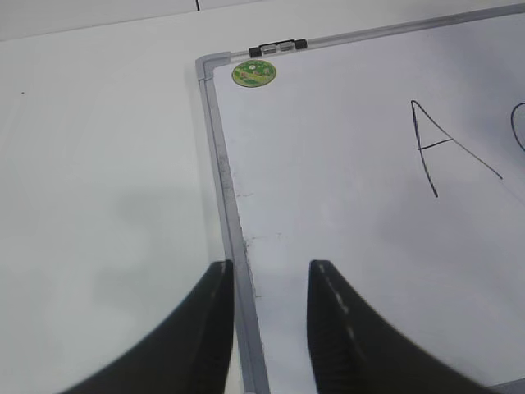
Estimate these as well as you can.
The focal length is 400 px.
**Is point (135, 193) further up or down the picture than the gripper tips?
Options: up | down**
up

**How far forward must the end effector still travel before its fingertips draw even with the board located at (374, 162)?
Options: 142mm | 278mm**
278mm

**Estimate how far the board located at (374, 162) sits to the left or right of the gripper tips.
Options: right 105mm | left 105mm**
right 105mm

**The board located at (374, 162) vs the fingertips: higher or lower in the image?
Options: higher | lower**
higher

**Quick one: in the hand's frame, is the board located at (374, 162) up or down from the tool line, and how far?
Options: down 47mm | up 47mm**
down 47mm

